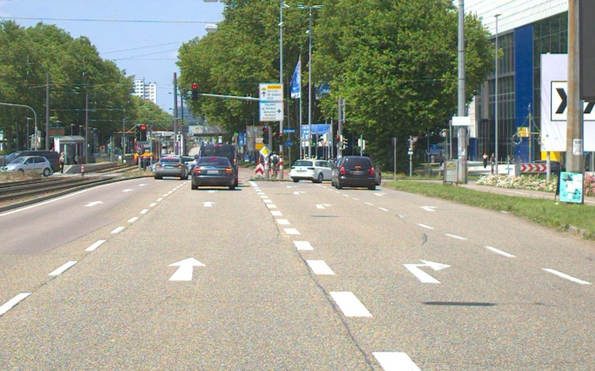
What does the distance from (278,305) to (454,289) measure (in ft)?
9.15

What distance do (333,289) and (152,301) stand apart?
96.3 inches

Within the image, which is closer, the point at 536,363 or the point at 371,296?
the point at 536,363

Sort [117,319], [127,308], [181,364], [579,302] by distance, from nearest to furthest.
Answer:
1. [181,364]
2. [117,319]
3. [127,308]
4. [579,302]

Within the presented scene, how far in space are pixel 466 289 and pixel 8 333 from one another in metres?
6.59

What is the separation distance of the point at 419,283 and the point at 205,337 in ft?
21.5

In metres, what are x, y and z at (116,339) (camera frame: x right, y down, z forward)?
(-1.44, 1.23, 14.48)

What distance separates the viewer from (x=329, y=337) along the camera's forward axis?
14.7m

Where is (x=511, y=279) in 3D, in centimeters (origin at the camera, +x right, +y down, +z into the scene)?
(259, 113, 2206)

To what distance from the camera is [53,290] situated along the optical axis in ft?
63.2

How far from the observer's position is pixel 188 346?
13.9 metres

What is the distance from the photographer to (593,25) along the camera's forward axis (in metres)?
50.8

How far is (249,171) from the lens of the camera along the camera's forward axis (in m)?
76.3

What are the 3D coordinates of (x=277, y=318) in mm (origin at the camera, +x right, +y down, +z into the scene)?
(-177, 1185, 16239)

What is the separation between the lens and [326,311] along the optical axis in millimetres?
17047

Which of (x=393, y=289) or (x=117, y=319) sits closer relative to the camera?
(x=117, y=319)

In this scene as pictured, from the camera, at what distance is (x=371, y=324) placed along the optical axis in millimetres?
15873

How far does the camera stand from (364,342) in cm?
1435

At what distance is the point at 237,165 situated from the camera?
3002 inches

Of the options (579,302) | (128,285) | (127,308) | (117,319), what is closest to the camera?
(117,319)

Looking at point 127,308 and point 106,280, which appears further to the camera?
point 106,280

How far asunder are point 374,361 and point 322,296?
592 centimetres

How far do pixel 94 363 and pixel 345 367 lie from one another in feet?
5.79
